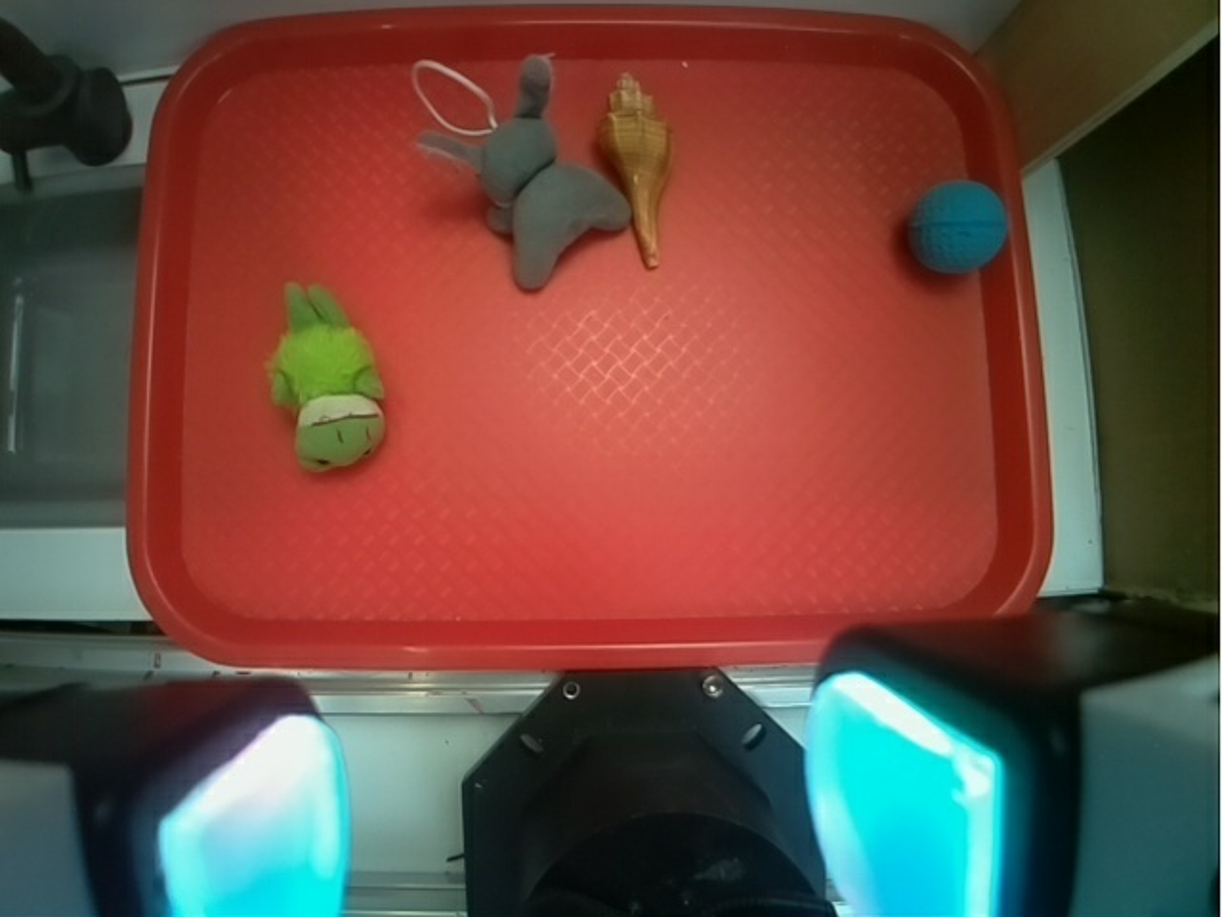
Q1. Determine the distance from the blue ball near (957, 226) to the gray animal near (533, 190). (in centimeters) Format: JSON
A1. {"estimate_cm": 17.4}

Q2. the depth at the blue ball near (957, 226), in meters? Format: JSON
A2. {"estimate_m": 0.249}

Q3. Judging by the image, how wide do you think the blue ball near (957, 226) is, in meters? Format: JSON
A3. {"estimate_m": 0.040}

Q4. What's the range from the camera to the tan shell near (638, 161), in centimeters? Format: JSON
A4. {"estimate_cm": 26.6}

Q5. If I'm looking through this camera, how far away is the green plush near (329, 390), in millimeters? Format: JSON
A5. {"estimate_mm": 248}

